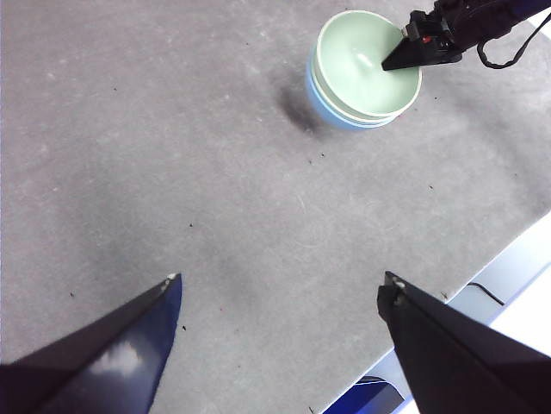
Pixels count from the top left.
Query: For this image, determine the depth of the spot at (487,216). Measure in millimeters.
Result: The depth is 575 mm.
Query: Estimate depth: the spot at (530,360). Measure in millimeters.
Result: That's 75 mm.
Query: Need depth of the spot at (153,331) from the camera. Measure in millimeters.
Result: Approximately 107 mm.
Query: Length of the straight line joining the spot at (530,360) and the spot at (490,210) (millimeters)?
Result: Straight line: 571 mm.
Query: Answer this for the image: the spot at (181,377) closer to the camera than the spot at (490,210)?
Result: Yes.
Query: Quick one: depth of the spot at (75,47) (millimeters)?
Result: Somewhere near 600 mm.
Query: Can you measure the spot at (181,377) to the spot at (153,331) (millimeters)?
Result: About 337 mm.
